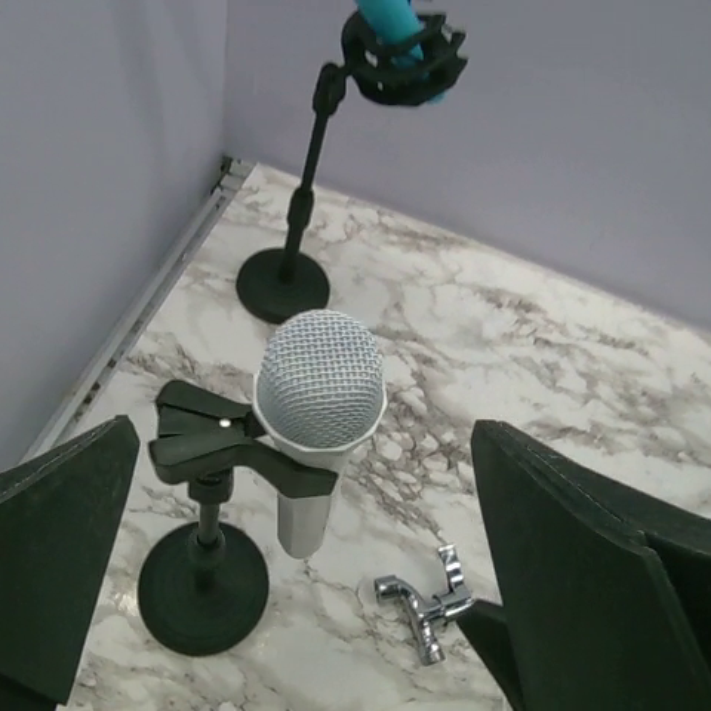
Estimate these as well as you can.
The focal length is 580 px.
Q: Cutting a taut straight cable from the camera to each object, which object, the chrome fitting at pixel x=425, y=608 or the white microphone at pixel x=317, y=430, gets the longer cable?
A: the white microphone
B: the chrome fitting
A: B
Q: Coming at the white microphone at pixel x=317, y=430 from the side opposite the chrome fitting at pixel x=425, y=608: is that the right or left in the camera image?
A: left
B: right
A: A
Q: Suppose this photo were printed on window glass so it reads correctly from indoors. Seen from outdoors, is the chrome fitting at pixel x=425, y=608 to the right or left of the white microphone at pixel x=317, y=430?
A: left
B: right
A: A
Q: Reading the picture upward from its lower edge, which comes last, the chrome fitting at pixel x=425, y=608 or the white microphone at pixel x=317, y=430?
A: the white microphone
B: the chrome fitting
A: A
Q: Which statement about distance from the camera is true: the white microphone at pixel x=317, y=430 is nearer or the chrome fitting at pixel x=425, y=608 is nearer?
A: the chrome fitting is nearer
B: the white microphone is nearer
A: B
